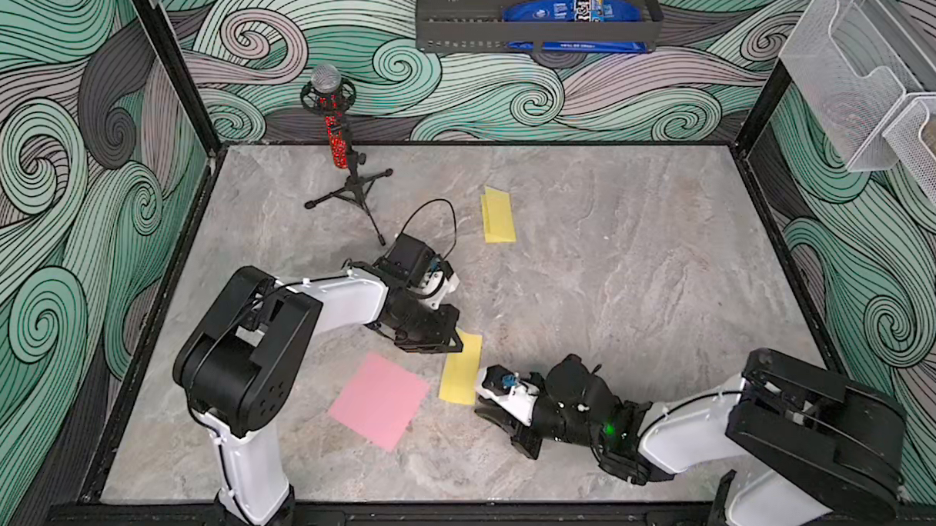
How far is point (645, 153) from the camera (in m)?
1.228
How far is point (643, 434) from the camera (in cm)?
63.3
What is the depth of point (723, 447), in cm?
54.1
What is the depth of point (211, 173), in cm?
123.2
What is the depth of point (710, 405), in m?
0.544
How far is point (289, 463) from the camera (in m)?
0.817
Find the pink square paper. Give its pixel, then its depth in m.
(383, 395), 0.885 m
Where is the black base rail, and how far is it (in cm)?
(370, 525), 77.4 cm
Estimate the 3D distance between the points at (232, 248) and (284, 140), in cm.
31.3
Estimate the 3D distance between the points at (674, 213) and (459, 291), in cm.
46.2
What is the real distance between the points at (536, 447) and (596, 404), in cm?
16.9
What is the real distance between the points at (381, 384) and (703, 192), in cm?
74.8
